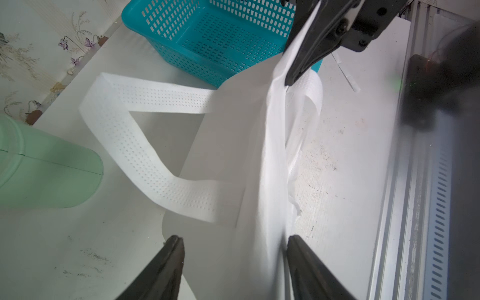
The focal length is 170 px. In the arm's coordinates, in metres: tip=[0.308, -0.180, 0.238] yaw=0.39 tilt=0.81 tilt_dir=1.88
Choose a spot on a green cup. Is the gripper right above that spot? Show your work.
Green cup: at (50, 171)
Going straight down, the gripper lands at: (227, 220)
Error right in the image ≈ -0.238 m
Error up in the image ≈ 0.064 m
Image right, in the arm's axes = (cos(yaw), sin(yaw)) = (cos(0.39), sin(0.39)) = (0.925, 0.380)
Image up, in the arm's axes = (-sin(yaw), cos(yaw)) = (-0.380, 0.925)
Move = error right × image right + error up × image up = -0.238 × (0.925, 0.380) + 0.064 × (-0.380, 0.925) = (-0.244, -0.031) m
Goal = tip + move = (0.308, -0.180) + (-0.244, -0.031) = (0.064, -0.211) m
Distance to move = √((-0.244)² + (-0.031)²) = 0.246 m
Lined up (within 0.02 m)? 0.246 ≥ 0.02, so no
